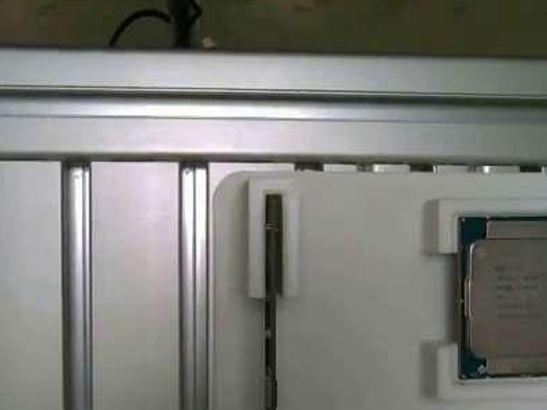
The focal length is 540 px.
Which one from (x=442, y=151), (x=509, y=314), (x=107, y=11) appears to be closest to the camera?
(x=509, y=314)

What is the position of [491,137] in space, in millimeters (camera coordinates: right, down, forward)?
(74, -23, 194)

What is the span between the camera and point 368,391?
0.17 meters

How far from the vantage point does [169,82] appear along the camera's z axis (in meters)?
0.18

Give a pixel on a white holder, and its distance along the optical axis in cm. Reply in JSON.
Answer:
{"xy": [370, 377], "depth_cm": 17.3}

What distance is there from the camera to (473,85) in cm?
19.5

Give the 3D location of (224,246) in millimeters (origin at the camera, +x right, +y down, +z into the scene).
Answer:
(-16, 14, 175)

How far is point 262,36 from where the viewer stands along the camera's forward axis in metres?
1.08

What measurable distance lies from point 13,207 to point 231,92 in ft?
0.27

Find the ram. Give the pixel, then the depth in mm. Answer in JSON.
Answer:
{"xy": [272, 321], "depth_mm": 165}

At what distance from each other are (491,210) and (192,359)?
4.20 inches

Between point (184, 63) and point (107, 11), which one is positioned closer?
point (184, 63)

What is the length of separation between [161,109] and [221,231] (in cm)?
4.5

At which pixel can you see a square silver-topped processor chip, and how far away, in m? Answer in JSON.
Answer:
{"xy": [528, 295], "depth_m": 0.168}

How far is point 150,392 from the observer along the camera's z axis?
0.17 meters

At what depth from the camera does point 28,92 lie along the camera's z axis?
175 mm

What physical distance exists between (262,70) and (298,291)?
7.5 cm

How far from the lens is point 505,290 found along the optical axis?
16.7cm

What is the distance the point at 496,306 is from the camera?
166 millimetres
